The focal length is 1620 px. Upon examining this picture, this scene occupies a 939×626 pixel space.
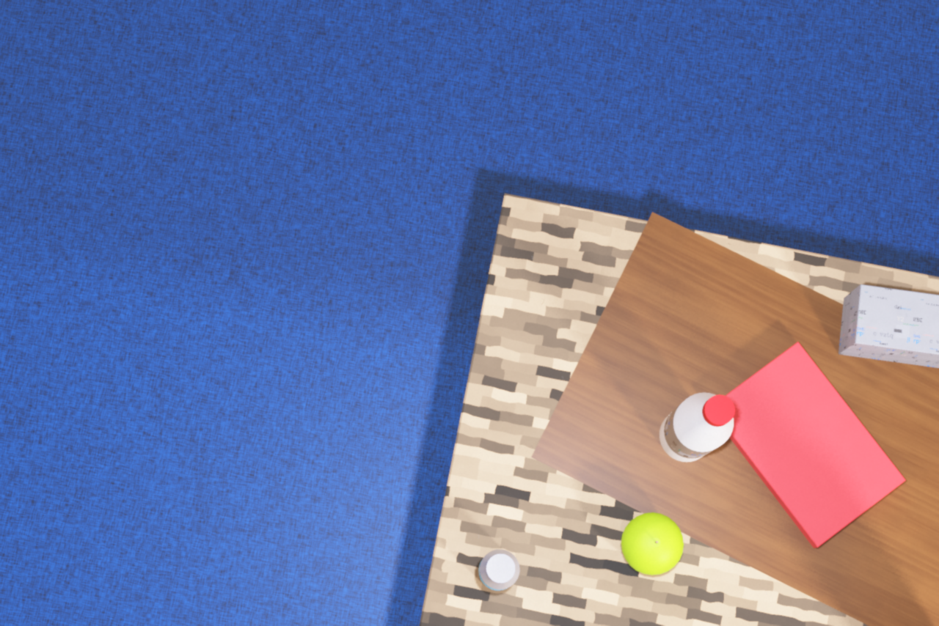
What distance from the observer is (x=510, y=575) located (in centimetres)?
169.4

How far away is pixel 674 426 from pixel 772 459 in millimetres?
160

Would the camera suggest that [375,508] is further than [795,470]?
Yes

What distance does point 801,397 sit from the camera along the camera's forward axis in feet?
5.965

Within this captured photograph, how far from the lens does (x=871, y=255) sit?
2.535 m

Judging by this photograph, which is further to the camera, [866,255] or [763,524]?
[866,255]

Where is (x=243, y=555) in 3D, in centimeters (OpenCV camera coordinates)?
(-33.9, 36.4, 243.6)

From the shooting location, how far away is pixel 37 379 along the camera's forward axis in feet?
8.139

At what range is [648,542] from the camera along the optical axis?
1.746m

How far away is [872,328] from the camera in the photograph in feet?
5.823

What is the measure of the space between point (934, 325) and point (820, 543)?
0.887 feet

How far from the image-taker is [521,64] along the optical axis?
101.77 inches

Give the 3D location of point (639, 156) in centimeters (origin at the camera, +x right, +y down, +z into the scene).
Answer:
(26.8, -24.7, 256.0)

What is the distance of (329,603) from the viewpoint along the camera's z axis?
2425mm

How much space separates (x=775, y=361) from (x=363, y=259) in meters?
0.875

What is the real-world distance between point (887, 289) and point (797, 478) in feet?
0.760

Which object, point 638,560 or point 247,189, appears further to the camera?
point 247,189

